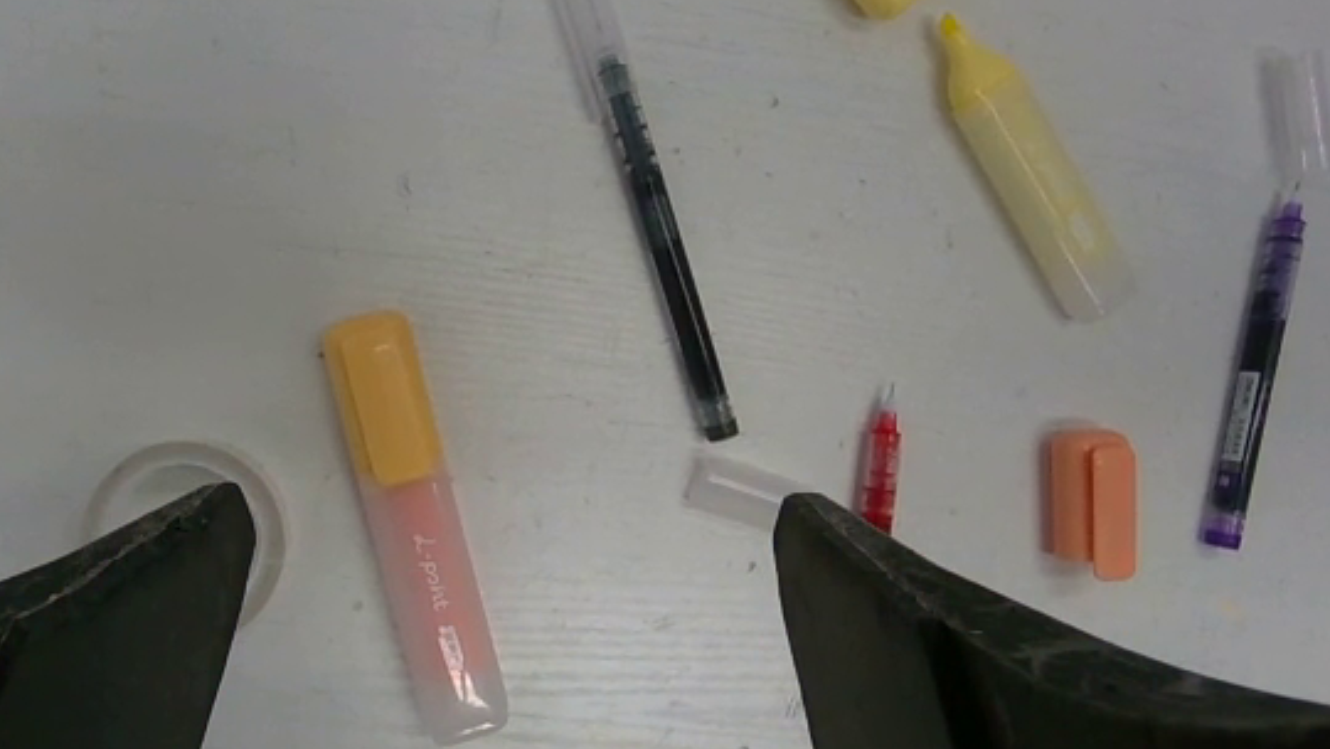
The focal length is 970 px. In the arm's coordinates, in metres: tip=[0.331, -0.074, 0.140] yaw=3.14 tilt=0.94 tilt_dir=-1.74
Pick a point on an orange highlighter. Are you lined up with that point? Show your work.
Orange highlighter: at (415, 523)
Going straight down, the gripper lands at: (438, 481)
Error right in the image ≈ -0.006 m
Error up in the image ≈ -0.011 m
Image right, in the arm's axes = (cos(yaw), sin(yaw)) = (cos(3.14), sin(3.14)) = (-1.000, 0.002)
Image up, in the arm's axes = (-sin(yaw), cos(yaw)) = (-0.002, -1.000)
Move = error right × image right + error up × image up = -0.006 × (-1.000, 0.002) + (-0.011) × (-0.002, -1.000) = (0.006, 0.011) m
New position = tip + move = (0.331, -0.074) + (0.006, 0.011) = (0.337, -0.063) m
Distance to move = √(0.006² + 0.011²) = 0.013 m
Lined up (within 0.02 m)? 0.013 < 0.02, so yes
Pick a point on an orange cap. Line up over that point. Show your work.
Orange cap: at (1092, 501)
Going straight down, the gripper lands at: (438, 481)
Error right in the image ≈ 0.197 m
Error up in the image ≈ -0.009 m
Image right, in the arm's axes = (cos(yaw), sin(yaw)) = (cos(3.14), sin(3.14)) = (-1.000, 0.002)
Image up, in the arm's axes = (-sin(yaw), cos(yaw)) = (-0.002, -1.000)
Move = error right × image right + error up × image up = 0.197 × (-1.000, 0.002) + (-0.009) × (-0.002, -1.000) = (-0.197, 0.009) m
New position = tip + move = (0.331, -0.074) + (-0.197, 0.009) = (0.134, -0.065) m
Distance to move = √((-0.197)² + 0.009²) = 0.197 m
Lined up already (within 0.02 m)? 0.197 ≥ 0.02, so no
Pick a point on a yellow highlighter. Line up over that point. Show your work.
Yellow highlighter: at (1030, 168)
Going straight down, the gripper lands at: (438, 481)
Error right in the image ≈ 0.178 m
Error up in the image ≈ 0.092 m
Image right, in the arm's axes = (cos(yaw), sin(yaw)) = (cos(3.14), sin(3.14)) = (-1.000, 0.002)
Image up, in the arm's axes = (-sin(yaw), cos(yaw)) = (-0.002, -1.000)
Move = error right × image right + error up × image up = 0.178 × (-1.000, 0.002) + 0.092 × (-0.002, -1.000) = (-0.178, -0.092) m
New position = tip + move = (0.331, -0.074) + (-0.178, -0.092) = (0.153, -0.166) m
Distance to move = √((-0.178)² + (-0.092)²) = 0.200 m
Lined up already (within 0.02 m)? 0.200 ≥ 0.02, so no
